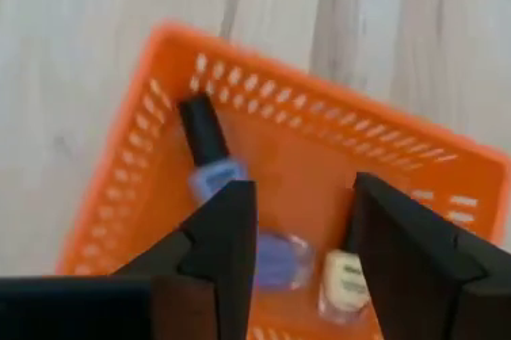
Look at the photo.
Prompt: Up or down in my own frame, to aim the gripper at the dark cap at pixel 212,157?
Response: down

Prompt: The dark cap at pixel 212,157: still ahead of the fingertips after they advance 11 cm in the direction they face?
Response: no

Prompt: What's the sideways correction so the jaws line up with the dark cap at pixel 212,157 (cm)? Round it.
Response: left 3 cm

